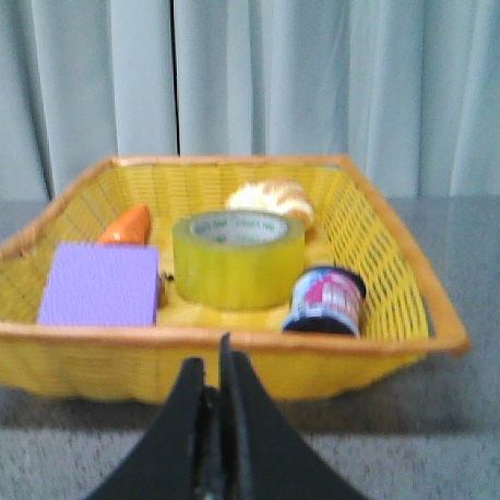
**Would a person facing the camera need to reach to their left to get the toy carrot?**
no

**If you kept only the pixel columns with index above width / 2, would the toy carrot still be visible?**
no

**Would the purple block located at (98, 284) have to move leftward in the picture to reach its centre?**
no

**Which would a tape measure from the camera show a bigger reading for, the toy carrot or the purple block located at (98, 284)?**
the toy carrot

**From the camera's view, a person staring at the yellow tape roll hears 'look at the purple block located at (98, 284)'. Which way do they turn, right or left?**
left

